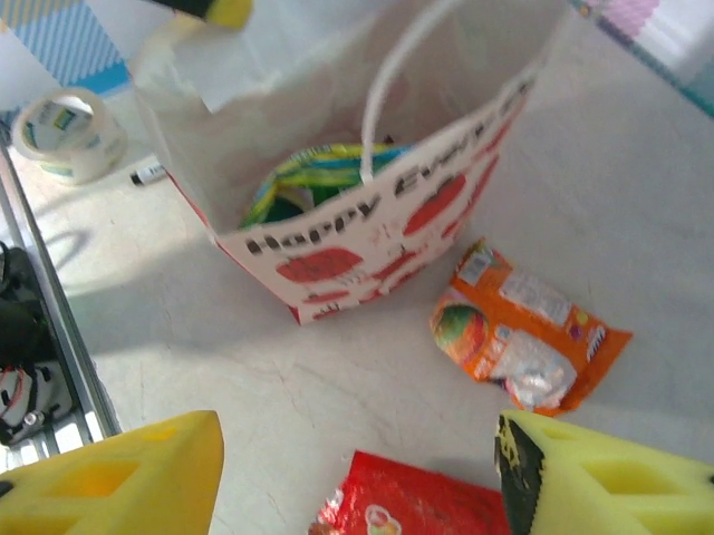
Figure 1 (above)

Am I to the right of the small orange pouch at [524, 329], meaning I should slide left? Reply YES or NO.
NO
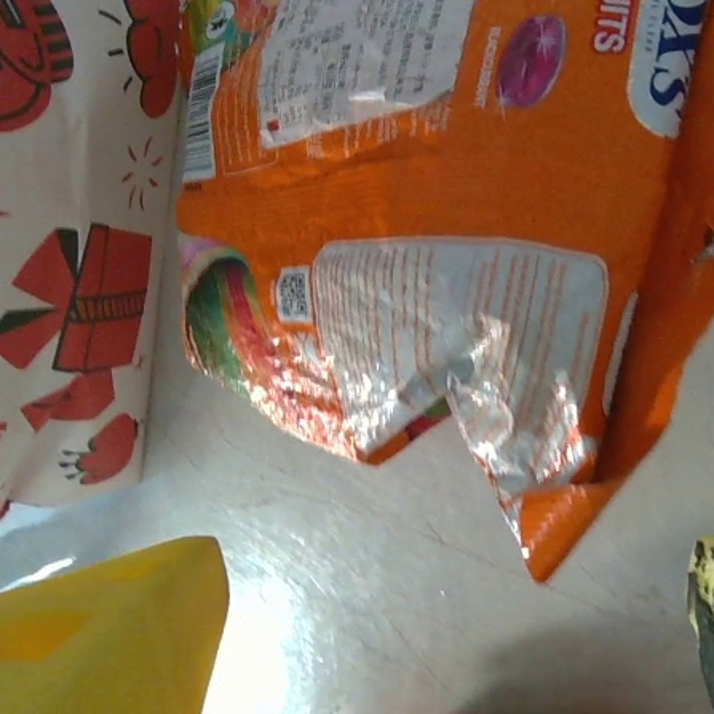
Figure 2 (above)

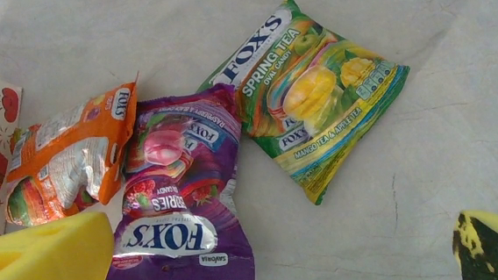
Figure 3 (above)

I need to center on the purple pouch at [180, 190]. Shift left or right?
left
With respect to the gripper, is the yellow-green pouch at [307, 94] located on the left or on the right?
right
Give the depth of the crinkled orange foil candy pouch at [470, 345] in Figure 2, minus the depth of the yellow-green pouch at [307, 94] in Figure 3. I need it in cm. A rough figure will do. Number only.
-18
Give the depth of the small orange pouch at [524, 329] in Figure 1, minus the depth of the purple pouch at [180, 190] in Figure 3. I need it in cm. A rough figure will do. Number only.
10
